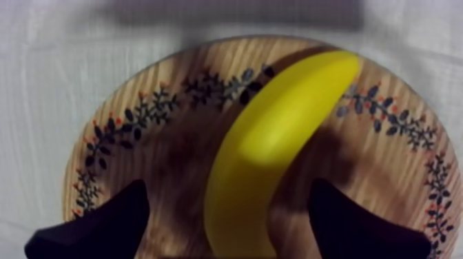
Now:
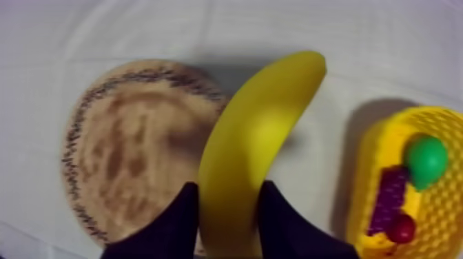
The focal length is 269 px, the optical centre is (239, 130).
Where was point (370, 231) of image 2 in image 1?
out of view
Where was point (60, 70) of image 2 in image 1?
[22, 74]
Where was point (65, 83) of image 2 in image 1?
[36, 104]
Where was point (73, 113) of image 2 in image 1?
[70, 177]
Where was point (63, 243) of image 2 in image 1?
out of view
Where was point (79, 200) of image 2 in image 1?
out of view
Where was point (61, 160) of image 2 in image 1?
out of view
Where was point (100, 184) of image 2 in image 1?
out of view
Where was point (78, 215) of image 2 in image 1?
out of view
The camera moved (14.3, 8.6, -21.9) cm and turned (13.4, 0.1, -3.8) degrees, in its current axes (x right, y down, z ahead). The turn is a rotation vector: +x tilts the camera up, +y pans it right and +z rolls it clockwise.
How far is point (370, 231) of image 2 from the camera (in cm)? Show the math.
In image 1: out of view, so can't triangulate
Estimated depth: about 31.1 cm
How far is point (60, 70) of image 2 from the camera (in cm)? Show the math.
In image 1: (22, 74)
Lens distortion: too large to triangulate
Estimated depth: about 37.6 cm
